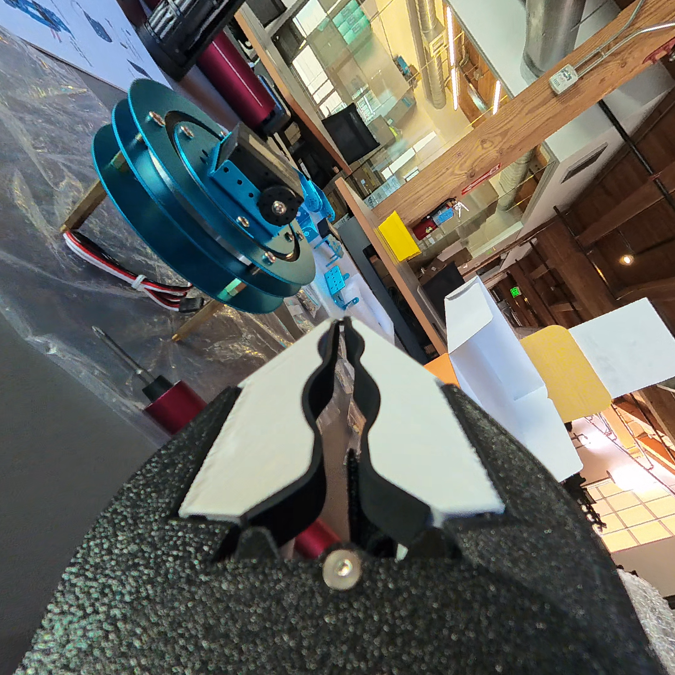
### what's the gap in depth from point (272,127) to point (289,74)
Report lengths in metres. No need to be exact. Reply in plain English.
Point (289,74) is farther by 1.42 metres.

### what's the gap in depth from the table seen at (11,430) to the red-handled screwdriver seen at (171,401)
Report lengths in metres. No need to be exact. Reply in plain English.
The red-handled screwdriver seen at (171,401) is farther by 0.04 metres.

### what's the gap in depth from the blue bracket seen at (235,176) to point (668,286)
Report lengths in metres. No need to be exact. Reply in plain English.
Point (668,286) is farther by 4.14 metres.

